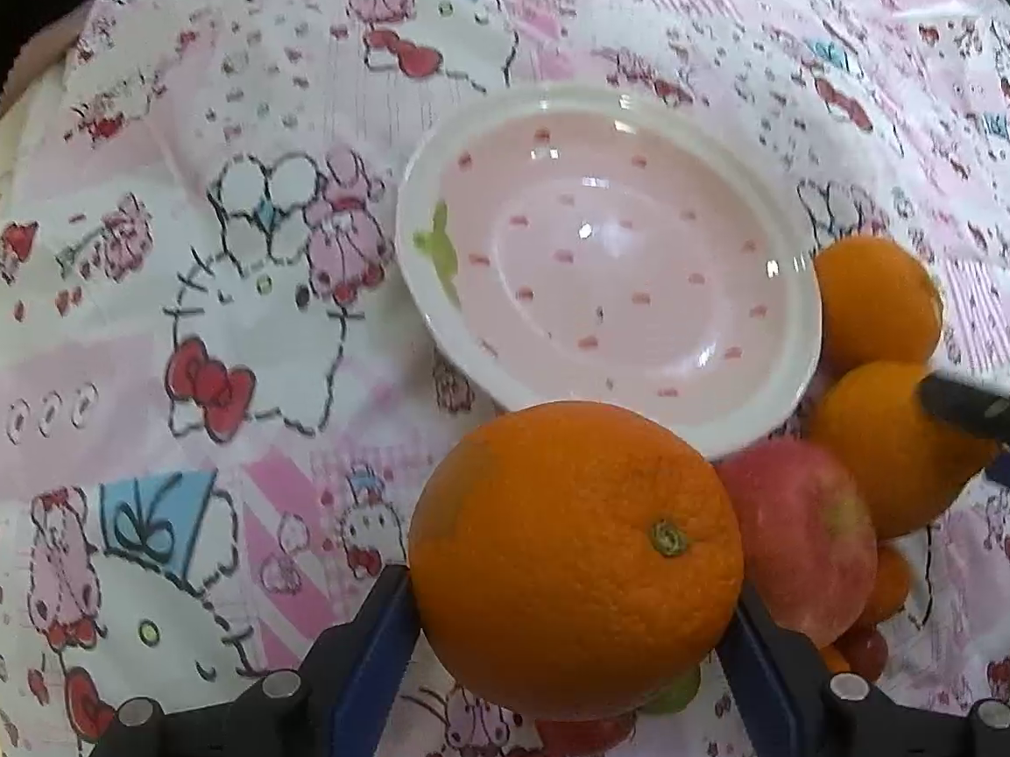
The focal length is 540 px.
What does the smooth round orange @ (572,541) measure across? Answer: Roughly 6.1 centimetres
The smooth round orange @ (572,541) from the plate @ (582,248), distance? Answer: Roughly 18.8 centimetres
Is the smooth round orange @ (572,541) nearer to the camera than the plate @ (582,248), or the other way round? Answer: The smooth round orange
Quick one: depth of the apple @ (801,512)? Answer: Roughly 16.4 centimetres
